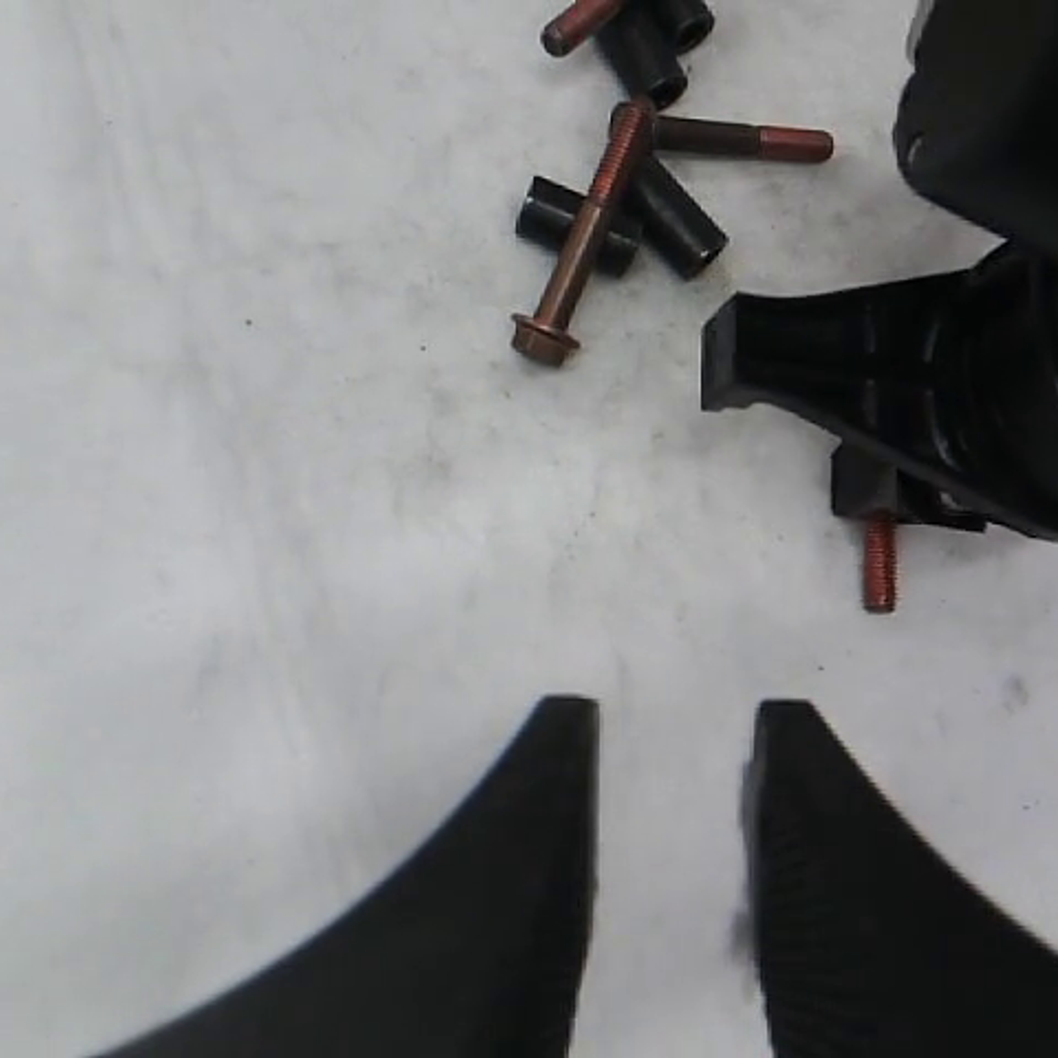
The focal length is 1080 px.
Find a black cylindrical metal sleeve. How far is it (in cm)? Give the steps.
Location: (682, 232)
Endpoints: (635, 181), (709, 263)
Size in the image = sqrt((709 - 635)^2 + (263 - 181)^2) = 110 px
True size ≈ 3.1 cm
Depth = focal length * true size / size in the image = 1080 * 3.1 / 110 = 30.4 cm
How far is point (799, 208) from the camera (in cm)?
34.7
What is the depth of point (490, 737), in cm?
27.0
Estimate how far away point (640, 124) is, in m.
0.302
